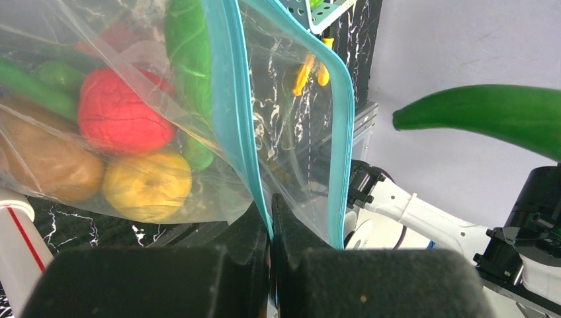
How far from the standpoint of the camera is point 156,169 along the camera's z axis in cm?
23.0

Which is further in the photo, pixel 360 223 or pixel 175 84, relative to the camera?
pixel 360 223

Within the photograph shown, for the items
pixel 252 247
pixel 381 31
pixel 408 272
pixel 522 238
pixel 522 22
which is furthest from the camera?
pixel 381 31

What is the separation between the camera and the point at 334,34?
50.5 centimetres

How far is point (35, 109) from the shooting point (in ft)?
0.666

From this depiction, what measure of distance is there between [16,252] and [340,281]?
21.6 centimetres

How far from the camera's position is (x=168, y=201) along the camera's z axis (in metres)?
0.240

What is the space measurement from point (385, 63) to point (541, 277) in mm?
516

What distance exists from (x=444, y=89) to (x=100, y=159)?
2.252ft

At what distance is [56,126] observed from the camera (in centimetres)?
20.7

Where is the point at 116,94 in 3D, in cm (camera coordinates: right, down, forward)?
(-11.7, -5.0, 20.9)

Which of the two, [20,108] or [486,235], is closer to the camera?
[20,108]

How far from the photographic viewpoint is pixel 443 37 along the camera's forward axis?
23.26 inches

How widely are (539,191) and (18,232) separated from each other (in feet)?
1.342

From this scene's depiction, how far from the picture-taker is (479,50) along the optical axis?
561 mm

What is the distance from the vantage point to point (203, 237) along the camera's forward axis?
45.1 cm

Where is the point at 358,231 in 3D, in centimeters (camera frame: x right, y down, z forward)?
(26.6, 22.2, 91.0)
